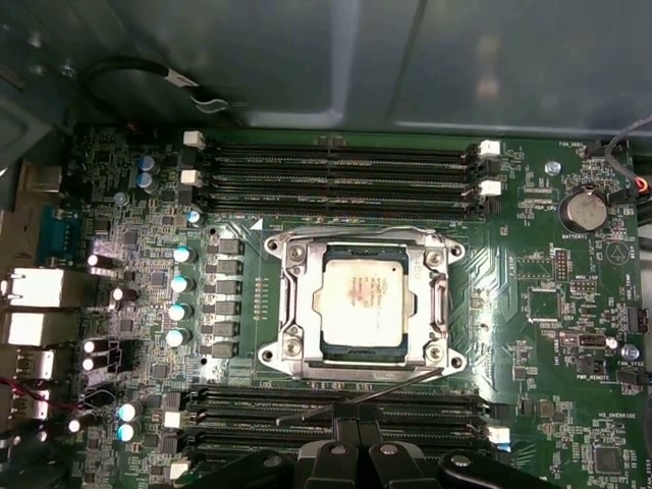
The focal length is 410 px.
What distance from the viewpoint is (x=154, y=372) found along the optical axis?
0.658ft

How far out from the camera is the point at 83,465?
7.72 inches

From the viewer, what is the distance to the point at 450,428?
0.631 feet

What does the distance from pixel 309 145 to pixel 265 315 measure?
0.302 feet

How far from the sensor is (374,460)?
0.328ft

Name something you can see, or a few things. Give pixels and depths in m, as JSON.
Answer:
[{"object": "cpu cover", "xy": [293, 307], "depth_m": 0.200}]

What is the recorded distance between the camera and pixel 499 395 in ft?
0.652

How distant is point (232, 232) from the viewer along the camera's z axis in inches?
8.28

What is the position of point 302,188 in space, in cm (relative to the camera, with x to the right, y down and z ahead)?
(-1.2, -3.2, 21.1)

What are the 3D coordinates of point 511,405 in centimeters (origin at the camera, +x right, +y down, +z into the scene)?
(9.3, 7.7, 19.8)

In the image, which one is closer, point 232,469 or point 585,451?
point 232,469

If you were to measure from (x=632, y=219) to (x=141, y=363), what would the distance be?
0.868 feet

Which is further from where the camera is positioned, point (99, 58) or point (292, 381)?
point (292, 381)

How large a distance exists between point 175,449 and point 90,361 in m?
0.059

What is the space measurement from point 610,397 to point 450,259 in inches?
4.10

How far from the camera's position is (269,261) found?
0.208 meters

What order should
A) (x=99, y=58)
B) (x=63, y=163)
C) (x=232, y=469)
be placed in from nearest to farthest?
(x=232, y=469), (x=99, y=58), (x=63, y=163)

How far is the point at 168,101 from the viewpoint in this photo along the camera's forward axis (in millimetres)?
195
